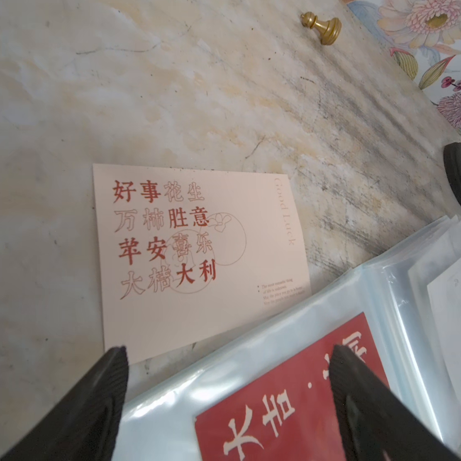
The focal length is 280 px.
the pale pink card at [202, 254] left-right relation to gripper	left
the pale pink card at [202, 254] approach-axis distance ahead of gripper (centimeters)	7.2
